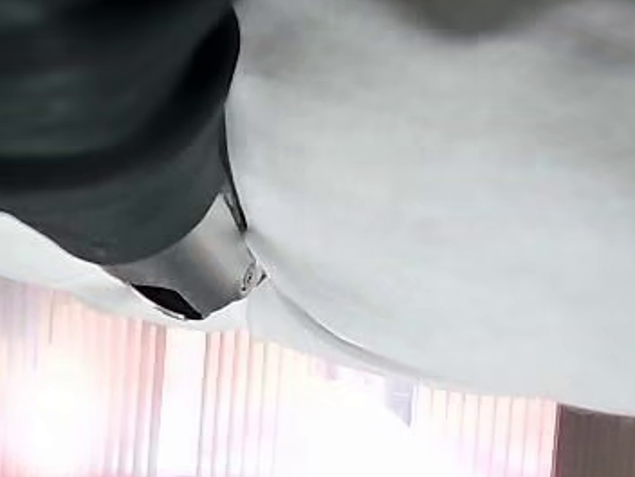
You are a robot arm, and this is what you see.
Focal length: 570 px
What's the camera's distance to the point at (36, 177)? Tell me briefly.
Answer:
The z-distance from the camera to the point at (36, 177) is 87 mm.
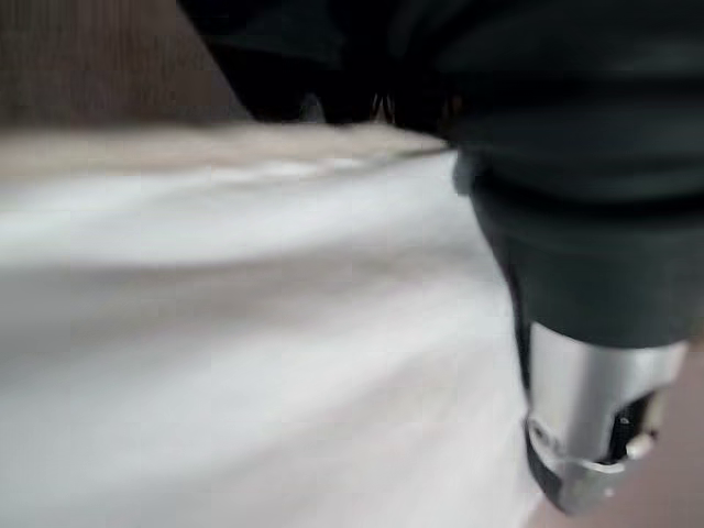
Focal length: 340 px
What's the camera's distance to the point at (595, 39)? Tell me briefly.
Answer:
The z-distance from the camera to the point at (595, 39) is 102 mm.
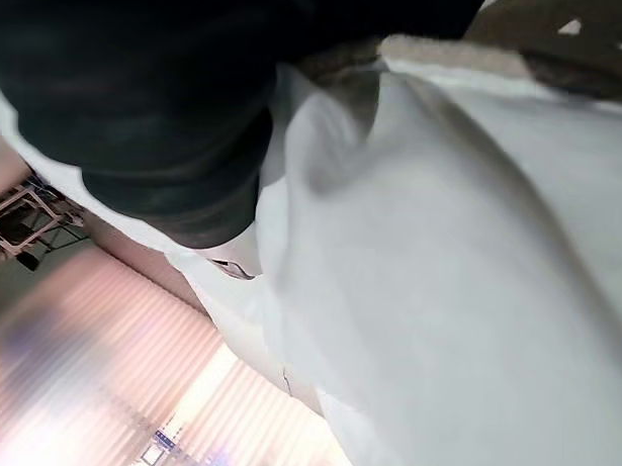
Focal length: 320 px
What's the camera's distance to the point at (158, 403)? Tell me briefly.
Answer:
The z-distance from the camera to the point at (158, 403) is 1507 mm.
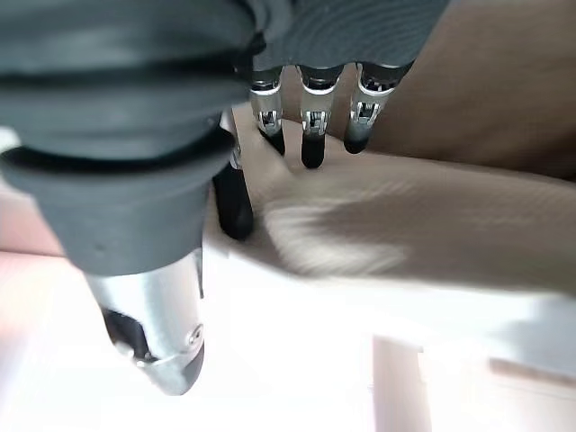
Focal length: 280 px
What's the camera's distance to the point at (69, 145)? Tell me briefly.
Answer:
The z-distance from the camera to the point at (69, 145) is 63 mm.
